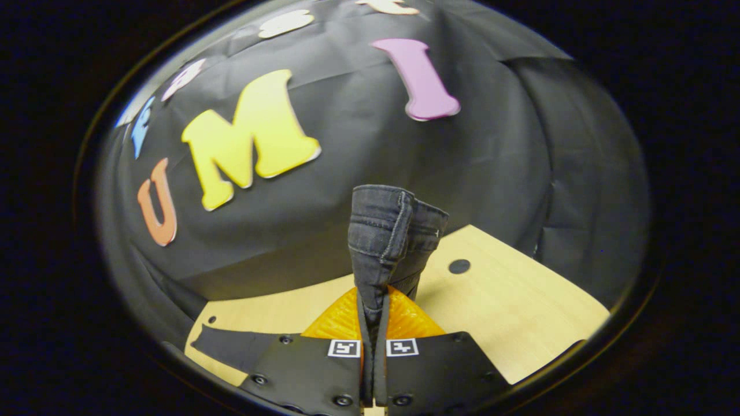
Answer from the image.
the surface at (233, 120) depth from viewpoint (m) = 0.297
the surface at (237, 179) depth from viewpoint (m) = 0.357
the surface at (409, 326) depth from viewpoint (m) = 0.081
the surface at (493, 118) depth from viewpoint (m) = 0.427
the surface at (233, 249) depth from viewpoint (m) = 0.422
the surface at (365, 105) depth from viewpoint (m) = 0.350
